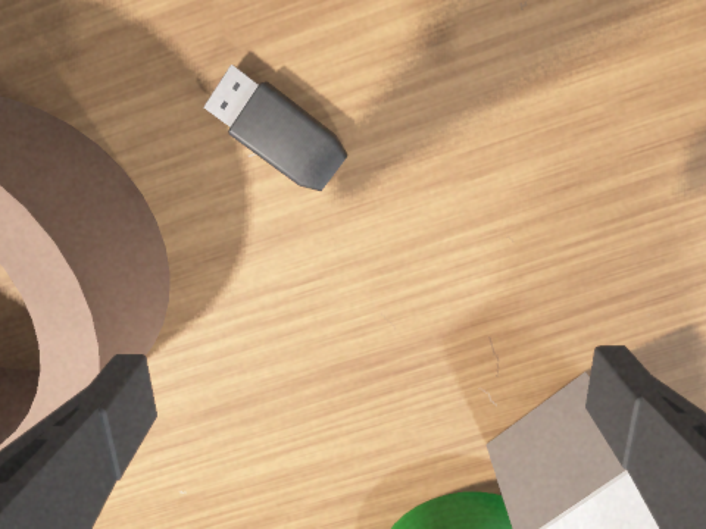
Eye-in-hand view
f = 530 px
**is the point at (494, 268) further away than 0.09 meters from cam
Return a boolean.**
true

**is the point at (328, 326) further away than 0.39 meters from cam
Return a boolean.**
false

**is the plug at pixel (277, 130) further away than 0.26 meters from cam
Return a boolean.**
false

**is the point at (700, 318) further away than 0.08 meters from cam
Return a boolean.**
true

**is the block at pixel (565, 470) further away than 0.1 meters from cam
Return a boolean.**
true

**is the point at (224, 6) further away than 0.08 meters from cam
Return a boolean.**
true

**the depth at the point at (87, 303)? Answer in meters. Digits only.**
0.123

